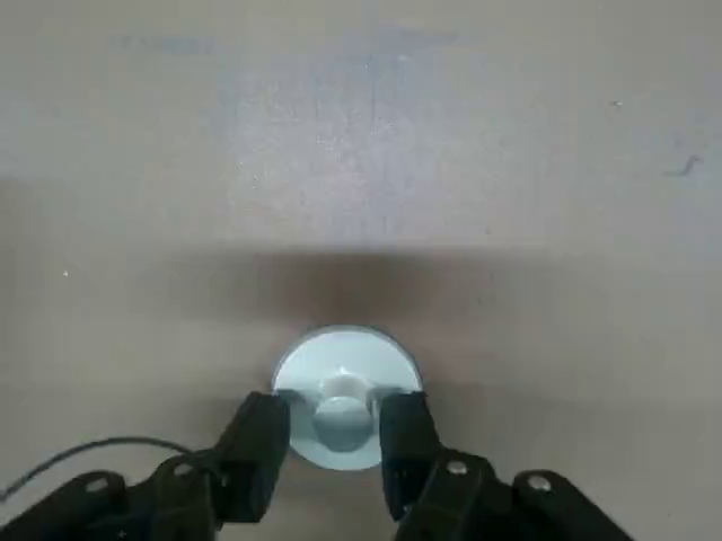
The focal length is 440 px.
| the metal lid at (x=345, y=388) distance from lens | 0.162m |
| distance the metal lid at (x=345, y=388) to the point at (x=446, y=121) | 0.109m |
| depth to the point at (x=702, y=299) | 0.176m |
| camera-to-point at (x=369, y=331) distance | 0.171m |
